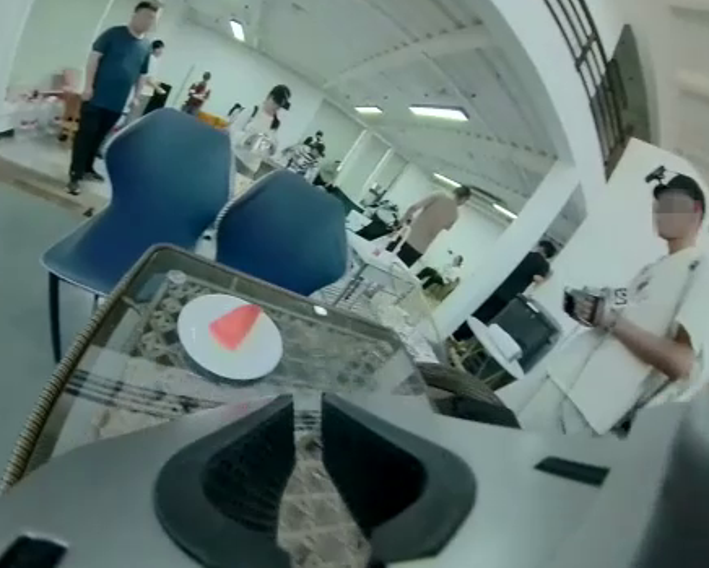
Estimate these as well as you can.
(1) Quick one: point <353, 69> nearer the lens than point <329, 332>? Yes or no?
Solution: No.
(2) For my depth test, please say which of the slice at pixel <241, 326> and point <213, 207> is the farther object.
Solution: Point <213, 207>.
(3) Please compute the straight-line distance between point <329, 332> and point <433, 184>. [feet] Roughly is fine.
Solution: 21 ft.
(4) For point <433, 184> and point <265, 324>, how much farther from the camera is the first in feet? Roughly is fine.
Solution: 19 ft.
(5) what depth is point <457, 295> at
[feet] Roughly is fine.
Solution: 9 ft.
(6) Where along the depth axis is point <264, 87>, counting from the camera in feet? Roughly is fine.
Solution: 14 ft.
